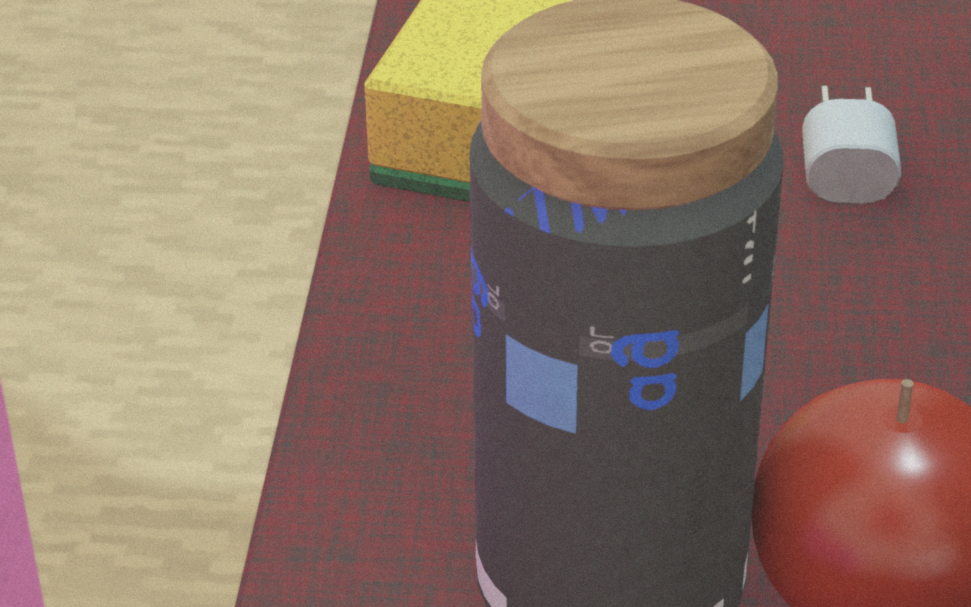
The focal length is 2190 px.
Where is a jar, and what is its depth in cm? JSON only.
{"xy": [620, 303], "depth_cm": 41.5}
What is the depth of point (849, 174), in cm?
61.6
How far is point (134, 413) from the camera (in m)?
1.865
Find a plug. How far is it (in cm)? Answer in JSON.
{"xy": [851, 150], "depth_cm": 61.1}
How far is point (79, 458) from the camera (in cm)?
182.2
